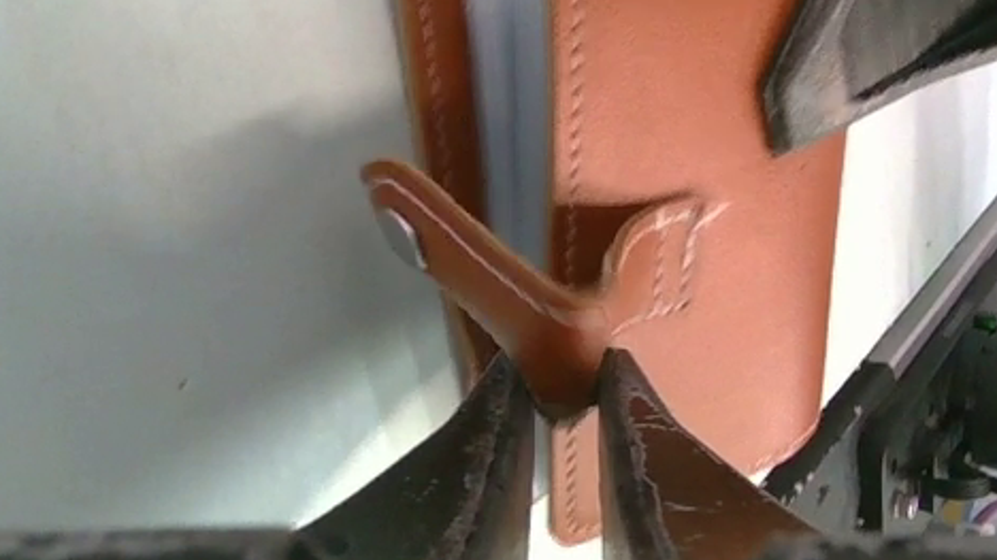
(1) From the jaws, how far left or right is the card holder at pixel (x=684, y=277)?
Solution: 19 mm to the right
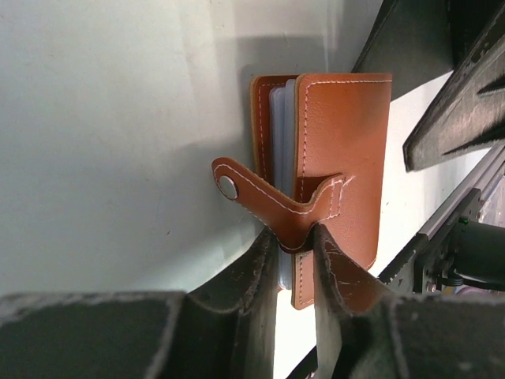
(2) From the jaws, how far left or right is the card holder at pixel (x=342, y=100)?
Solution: 19 mm to the right
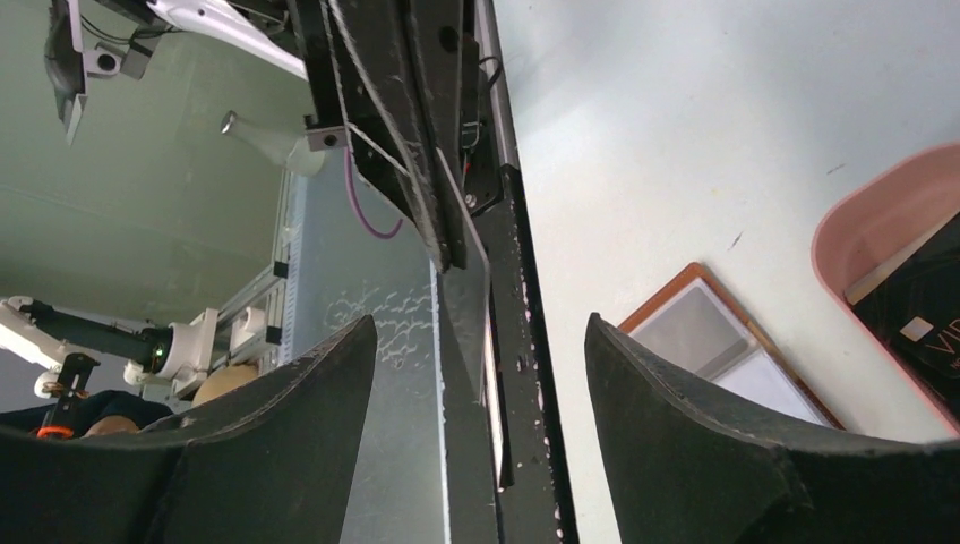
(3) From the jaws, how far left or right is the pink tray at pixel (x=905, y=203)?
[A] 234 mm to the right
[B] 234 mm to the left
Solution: [A] 234 mm to the right
